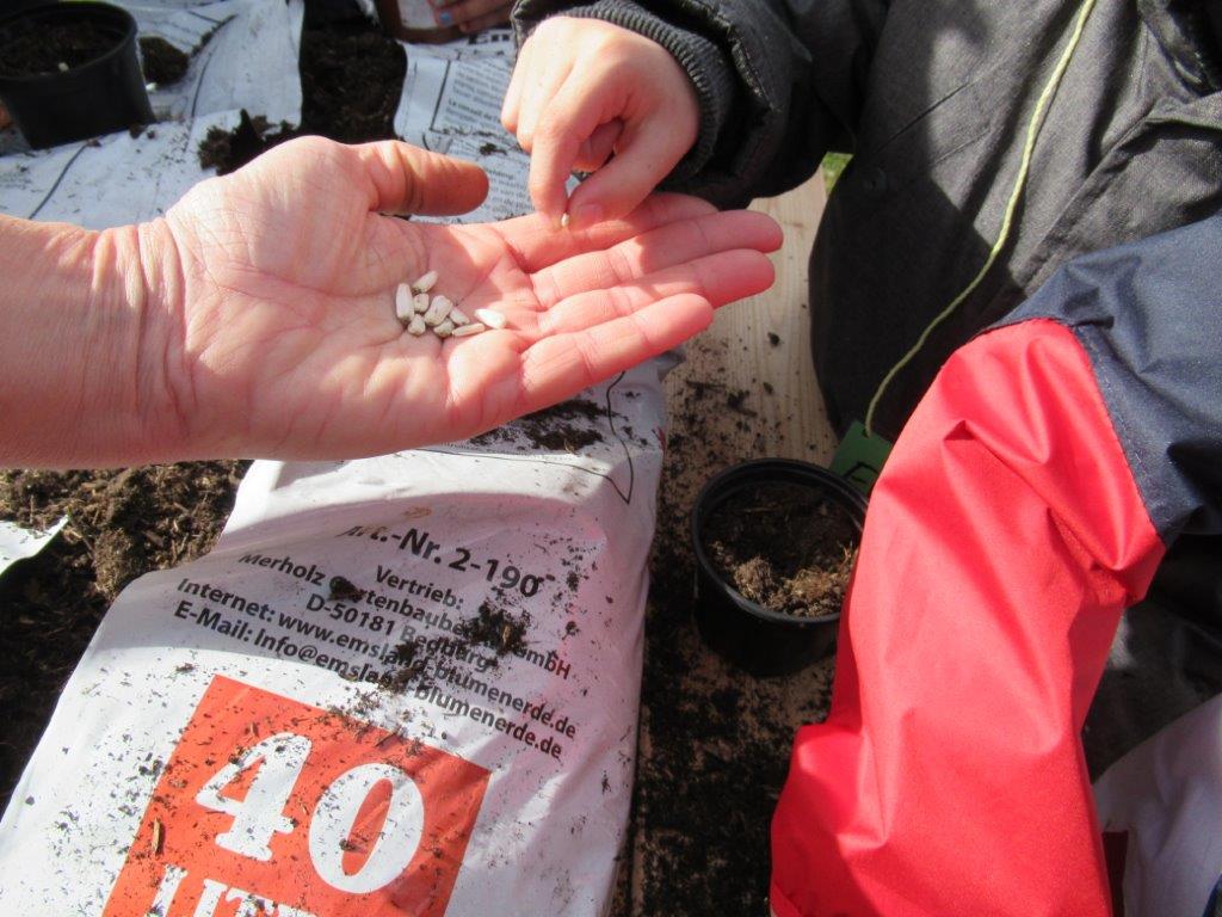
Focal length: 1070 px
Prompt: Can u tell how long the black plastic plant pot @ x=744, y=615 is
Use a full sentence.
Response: The longest visible dimension of the black plastic plant pot @ x=744, y=615 is 110 mm.

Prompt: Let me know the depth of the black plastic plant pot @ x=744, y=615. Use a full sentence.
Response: The black plastic plant pot @ x=744, y=615 sits 520 mm from the camera.

